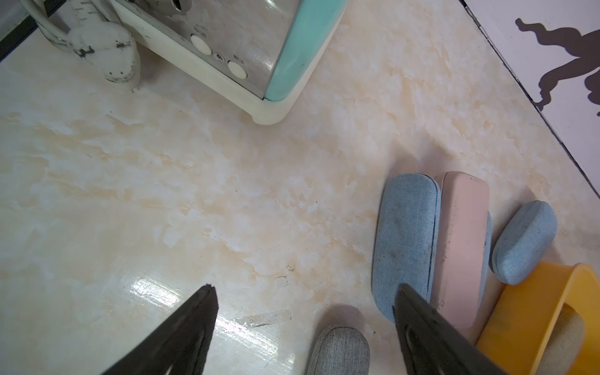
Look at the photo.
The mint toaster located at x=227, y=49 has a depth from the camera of 142 mm.
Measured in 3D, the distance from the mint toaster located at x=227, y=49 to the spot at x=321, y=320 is 260 mm.
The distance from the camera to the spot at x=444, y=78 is 314 mm.
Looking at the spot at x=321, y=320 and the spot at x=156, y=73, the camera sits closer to the spot at x=156, y=73.
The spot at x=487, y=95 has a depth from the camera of 347 mm.
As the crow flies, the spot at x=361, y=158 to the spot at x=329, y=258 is 119 mm.
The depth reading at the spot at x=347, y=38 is 258 mm.
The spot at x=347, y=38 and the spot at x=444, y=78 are 168 mm apart.
